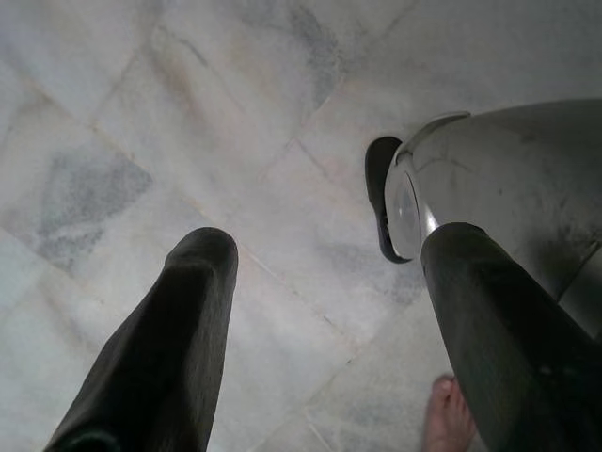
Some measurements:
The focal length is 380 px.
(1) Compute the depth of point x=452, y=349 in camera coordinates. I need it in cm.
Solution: 8.7 cm
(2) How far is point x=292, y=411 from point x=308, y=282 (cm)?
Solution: 23.0 cm
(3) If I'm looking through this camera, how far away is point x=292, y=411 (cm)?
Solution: 65.3 cm
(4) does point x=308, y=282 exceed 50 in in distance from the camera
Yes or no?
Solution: no
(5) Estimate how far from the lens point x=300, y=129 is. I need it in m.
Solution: 0.571 m
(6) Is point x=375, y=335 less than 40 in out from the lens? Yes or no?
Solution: yes
